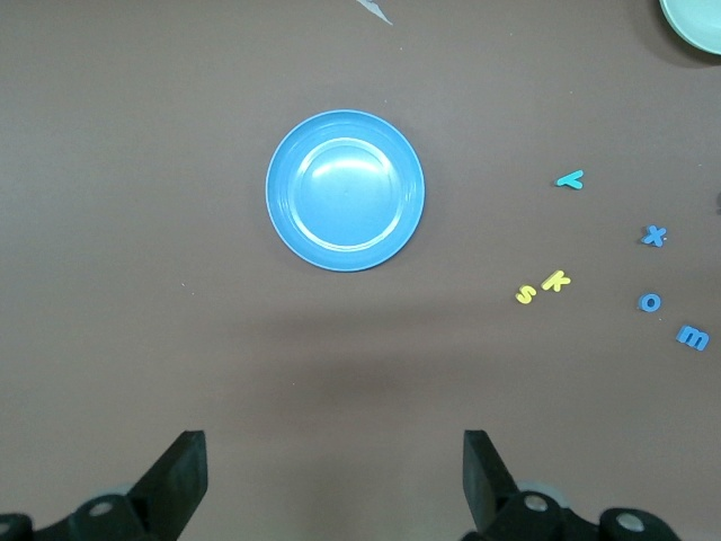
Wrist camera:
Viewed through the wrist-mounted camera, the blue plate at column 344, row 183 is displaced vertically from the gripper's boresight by 145 mm up.
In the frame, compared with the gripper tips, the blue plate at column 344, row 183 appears higher.
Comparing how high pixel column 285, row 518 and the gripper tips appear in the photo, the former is lower.
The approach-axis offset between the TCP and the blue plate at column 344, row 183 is 409 mm.
